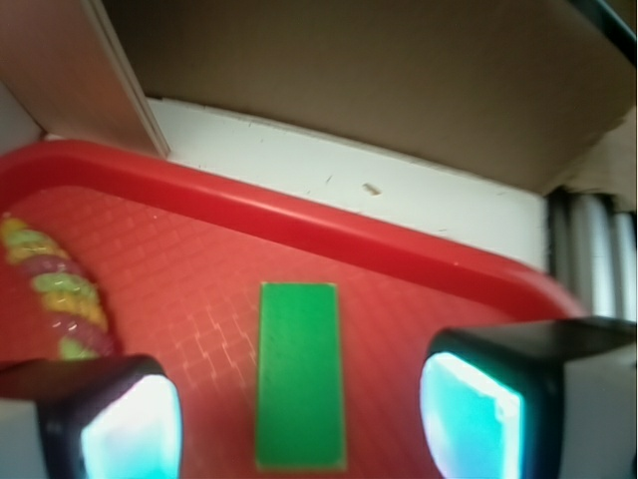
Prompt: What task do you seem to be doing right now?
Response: Picking up a green block.

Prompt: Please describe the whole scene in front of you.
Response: A red tray with a textured base holds a green rectangular block and a twisted, multicoloured striped object at the left. Two gripper fingers with glowing bluish-white pads reach in from the bottom corners. Behind the tray are a white surface and a brown panel that looks like cardboard.

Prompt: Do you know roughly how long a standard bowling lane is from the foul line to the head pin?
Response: A standard bowling lane is about 18.3 metres, or 60 feet, from the foul line to the head pin.

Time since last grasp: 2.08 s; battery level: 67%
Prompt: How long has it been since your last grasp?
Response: It has been 2.08 s since my last grasp.

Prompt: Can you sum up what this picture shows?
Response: It is a close-up view from above a red tray, with a gripper's two fingers on either side of a green rectangular block.

Prompt: For the spot at pixel column 465, row 161 and the green block located at column 299, row 375, how much farther from the camera is the first (centimetres)?
Response: Around 5.4 centimetres, I think.

